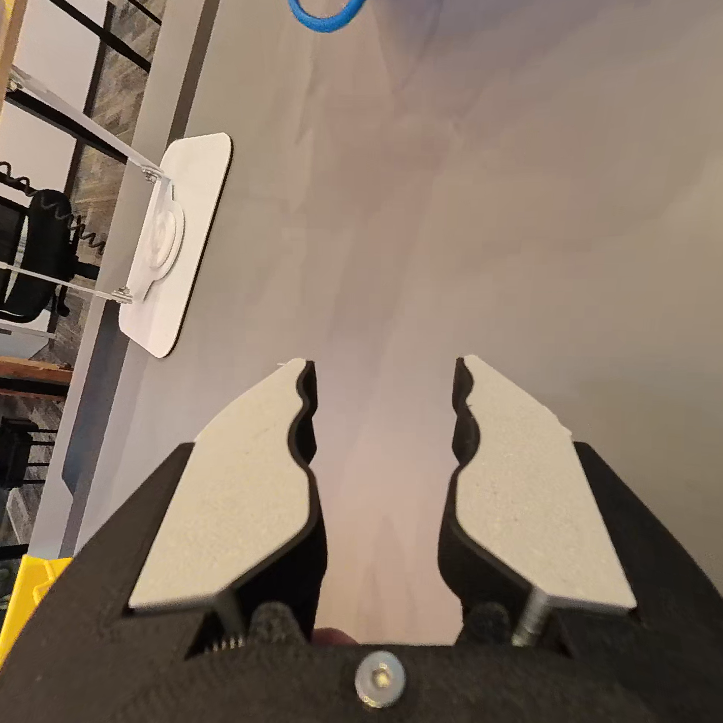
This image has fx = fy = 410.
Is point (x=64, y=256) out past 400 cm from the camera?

No.

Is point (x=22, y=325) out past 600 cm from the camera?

No.

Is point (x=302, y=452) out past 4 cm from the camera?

Yes.

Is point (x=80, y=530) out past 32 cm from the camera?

Yes.

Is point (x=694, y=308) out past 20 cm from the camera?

No.

